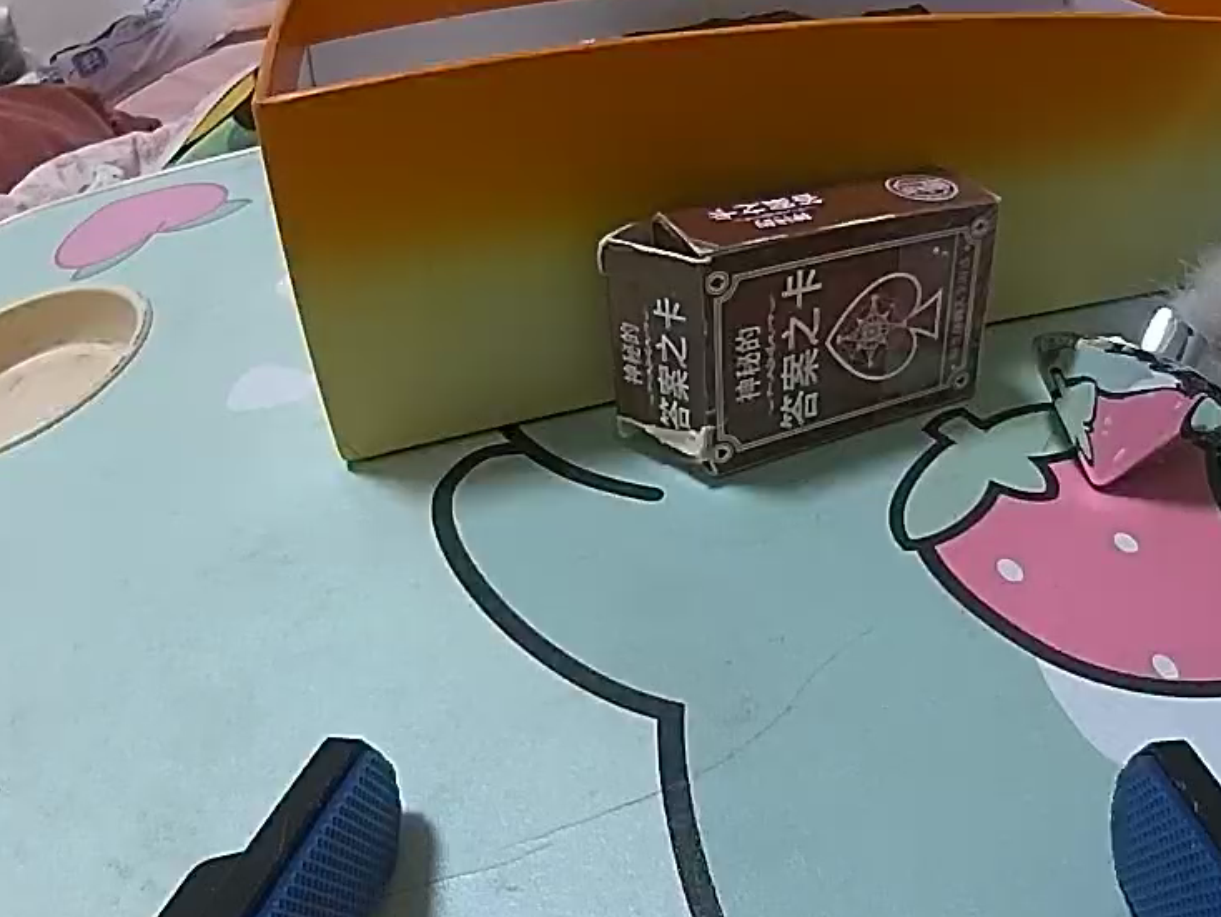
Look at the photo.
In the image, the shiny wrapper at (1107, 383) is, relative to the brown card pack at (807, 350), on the right.
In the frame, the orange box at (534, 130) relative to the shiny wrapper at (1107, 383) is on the left.
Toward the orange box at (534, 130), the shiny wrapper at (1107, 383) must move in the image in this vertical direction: up.
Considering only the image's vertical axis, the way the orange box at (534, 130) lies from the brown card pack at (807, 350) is up.
